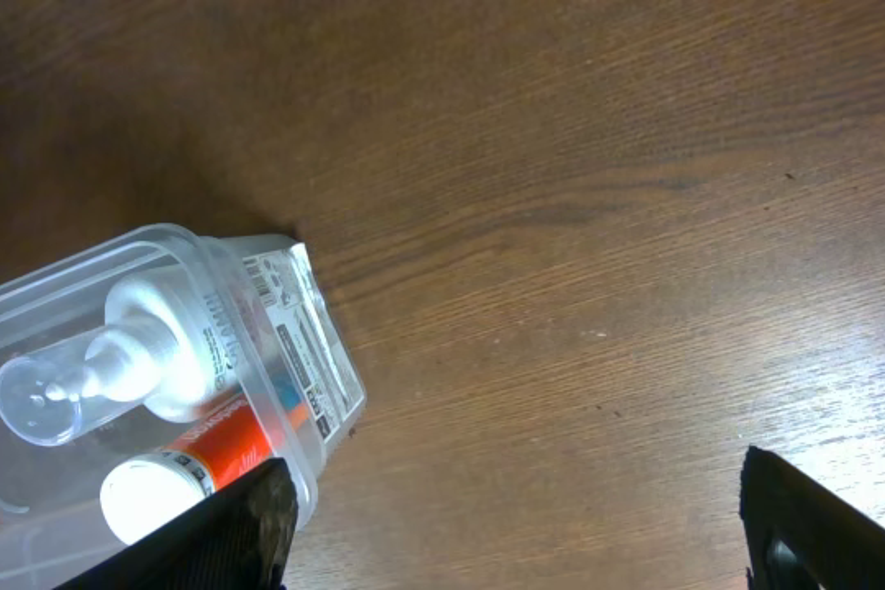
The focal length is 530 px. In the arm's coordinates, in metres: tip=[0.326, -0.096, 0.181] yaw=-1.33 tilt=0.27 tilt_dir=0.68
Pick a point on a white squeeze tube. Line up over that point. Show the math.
White squeeze tube: pixel (149, 361)
Going straight down, the gripper lands at: (540, 293)
Gap right in the image ≈ -0.134 m
Gap up in the image ≈ -0.008 m
Image right, in the arm's axes = (cos(yaw), sin(yaw)) = (cos(-1.33), sin(-1.33)) = (0.238, -0.971)
Image up, in the arm's axes = (-sin(yaw), cos(yaw)) = (0.971, 0.238)
Move = gap right · image right + gap up · image up = -0.134 · (0.238, -0.971) + (-0.008) · (0.971, 0.238) = (-0.040, 0.128) m
Goal = tip + move = (0.326, -0.096) + (-0.040, 0.128) = (0.286, 0.032) m
Distance to move = √((-0.040)² + 0.128²) = 0.134 m
Lined up already (within 0.02 m)? 0.134 ≥ 0.02, so no
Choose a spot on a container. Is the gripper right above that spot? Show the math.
Container: pixel (45, 533)
Going straight down, the gripper lands at: (540, 293)
Gap right in the image ≈ -0.335 m
Gap up in the image ≈ -0.178 m
Image right, in the arm's axes = (cos(yaw), sin(yaw)) = (cos(-1.33), sin(-1.33)) = (0.238, -0.971)
Image up, in the arm's axes = (-sin(yaw), cos(yaw)) = (0.971, 0.238)
Move = gap right · image right + gap up · image up = -0.335 · (0.238, -0.971) + (-0.178) · (0.971, 0.238) = (-0.253, 0.283) m
Goal = tip + move = (0.326, -0.096) + (-0.253, 0.283) = (0.073, 0.187) m
Distance to move = √((-0.253)² + 0.283²) = 0.380 m
Lined up (within 0.02 m)? 0.380 ≥ 0.02, so no
